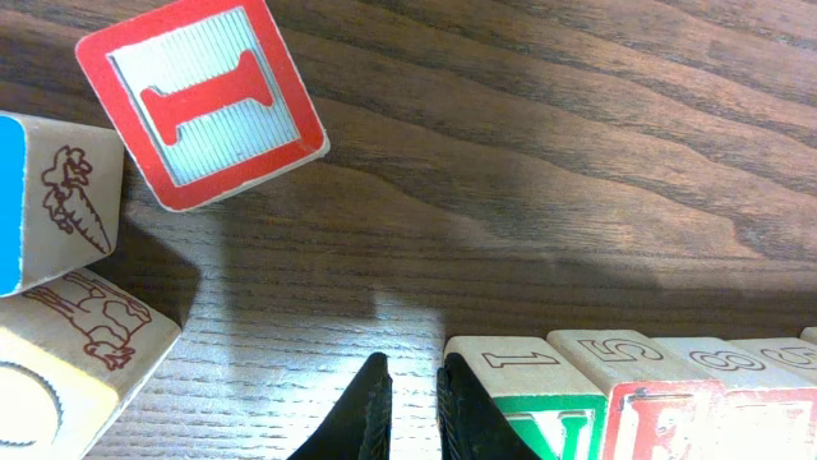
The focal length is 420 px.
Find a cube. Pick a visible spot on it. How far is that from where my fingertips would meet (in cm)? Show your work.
Where the fingertips would meet: pixel (406, 377), depth ≈ 9.5 cm
Cube: pixel (60, 170), depth ≈ 7.3 cm
Ahead = object depth − fingertip depth = 7.3 − 9.5 = -2.2 cm
Right of the fingertips ≈ -6.1 cm
Down from the fingertips ≈ -4.4 cm
Total distance = √(ahead² + right² + down²) = √((-2.2)² + (-6.1)² + (-4.4)²) = 7.8 cm
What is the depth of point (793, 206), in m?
0.127
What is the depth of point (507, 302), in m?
0.116
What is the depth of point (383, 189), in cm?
10.5
